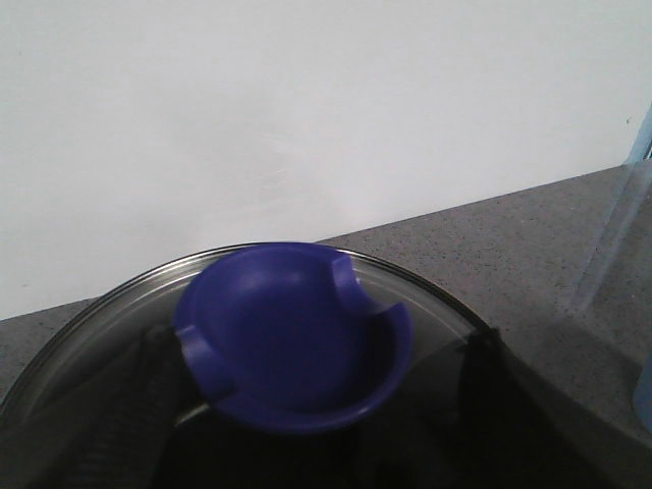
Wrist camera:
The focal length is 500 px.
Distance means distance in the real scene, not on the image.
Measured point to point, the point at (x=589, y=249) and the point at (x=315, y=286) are 42.7 centimetres apart.
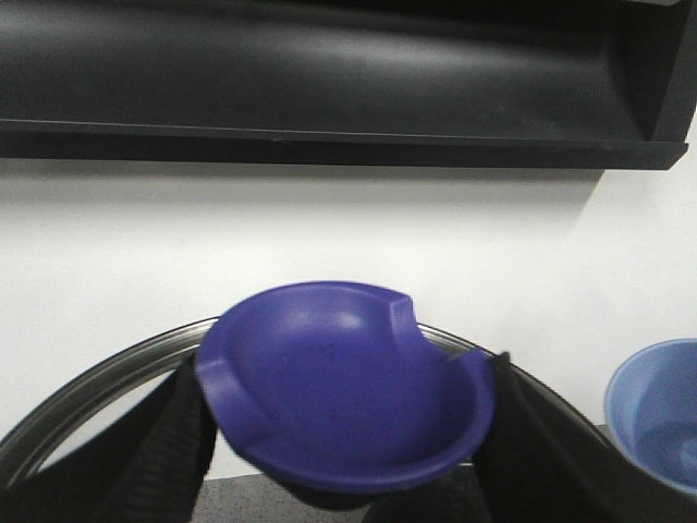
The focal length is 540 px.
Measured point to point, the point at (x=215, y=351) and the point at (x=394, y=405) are 3.9 centimetres apart.
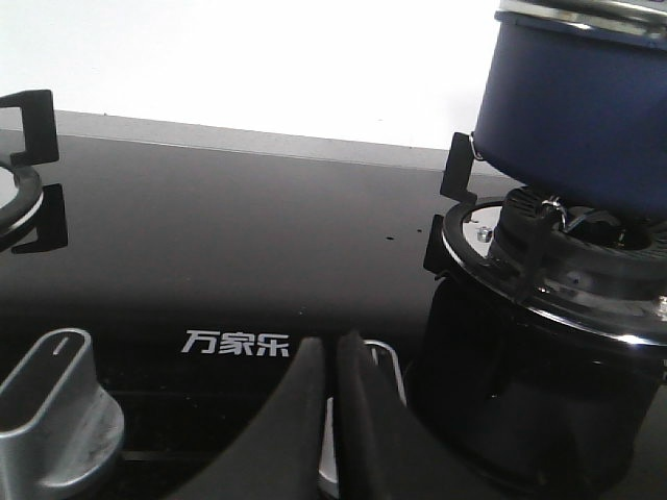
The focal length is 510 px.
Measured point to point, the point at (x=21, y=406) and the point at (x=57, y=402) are 1.0 centimetres apart.
